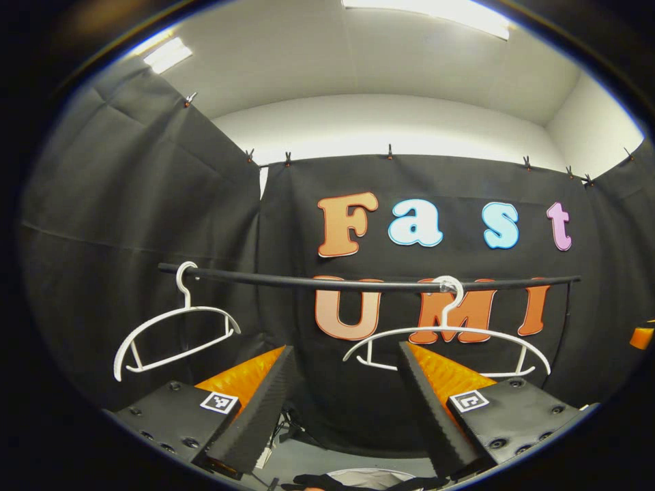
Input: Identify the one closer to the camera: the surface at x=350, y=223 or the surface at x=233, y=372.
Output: the surface at x=233, y=372
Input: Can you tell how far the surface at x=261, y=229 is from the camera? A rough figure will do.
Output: 1115mm
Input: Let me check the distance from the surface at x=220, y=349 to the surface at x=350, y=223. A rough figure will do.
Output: 838mm
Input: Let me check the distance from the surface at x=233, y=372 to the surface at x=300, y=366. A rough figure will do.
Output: 1004mm
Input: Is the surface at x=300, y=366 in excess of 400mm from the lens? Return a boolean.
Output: true
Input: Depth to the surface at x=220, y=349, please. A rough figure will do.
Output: 694mm
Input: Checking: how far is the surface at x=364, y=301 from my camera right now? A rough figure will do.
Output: 857mm
